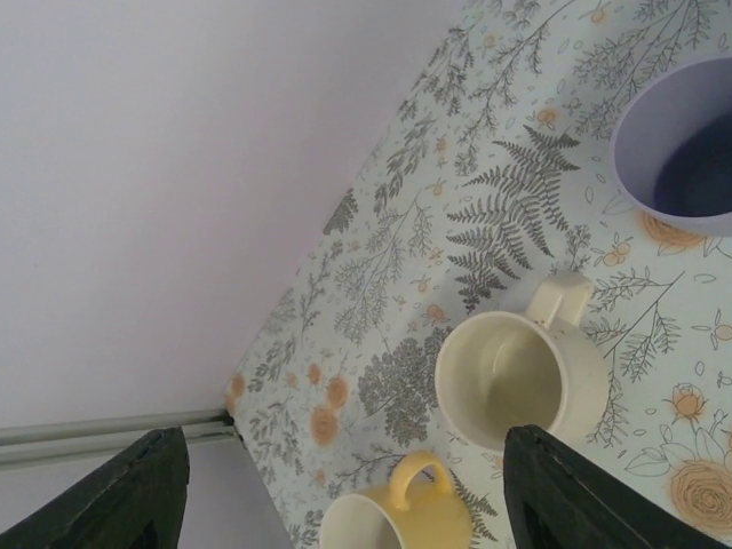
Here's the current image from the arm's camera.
Prompt: How far is the yellow mug at (395, 515) from me, looking through this camera? Answer in a sentence.
Response: From the viewpoint of this photo, the yellow mug at (395, 515) is 329 millimetres away.

Prompt: From this vantage point, how far off is the cream mug at (522, 378)? Answer in a sentence.
Response: Measured from the camera, the cream mug at (522, 378) is 382 millimetres away.

Prompt: Is the point at (652, 355) nearer the camera than the point at (414, 270), or is it the reverse? Answer in a sentence.
Response: In the depth comparison of the point at (652, 355) and the point at (414, 270), the closer one is the point at (652, 355).

Prompt: Need depth of the point at (308, 143) from the camera. Answer in a sentence.
Response: The z-distance from the camera to the point at (308, 143) is 465 millimetres.

